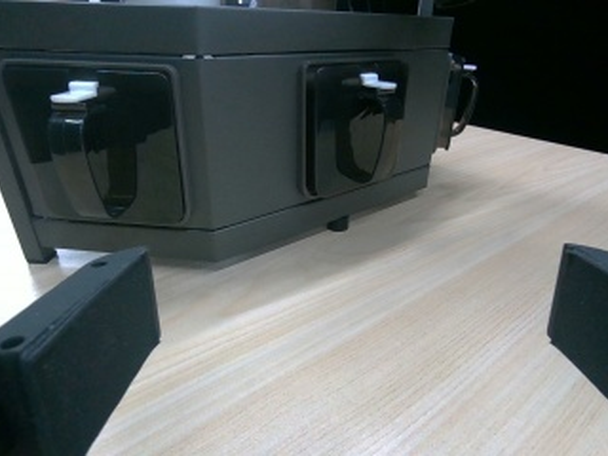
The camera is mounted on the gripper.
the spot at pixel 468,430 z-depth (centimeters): 11
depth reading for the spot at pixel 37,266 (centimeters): 19
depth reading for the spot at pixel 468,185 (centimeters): 30
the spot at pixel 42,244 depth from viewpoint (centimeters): 19
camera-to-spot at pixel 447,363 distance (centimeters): 14
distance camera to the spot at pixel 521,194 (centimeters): 29
